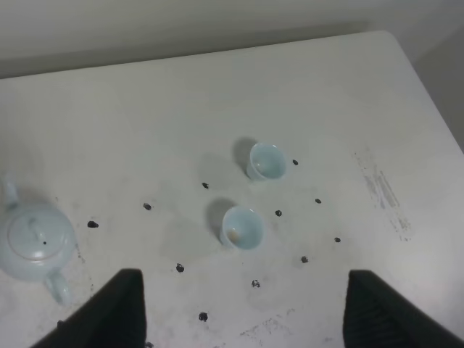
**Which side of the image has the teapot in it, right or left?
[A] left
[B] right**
A

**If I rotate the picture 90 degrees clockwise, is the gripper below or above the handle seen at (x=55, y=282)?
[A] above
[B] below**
B

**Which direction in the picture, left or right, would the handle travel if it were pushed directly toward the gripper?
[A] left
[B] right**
B

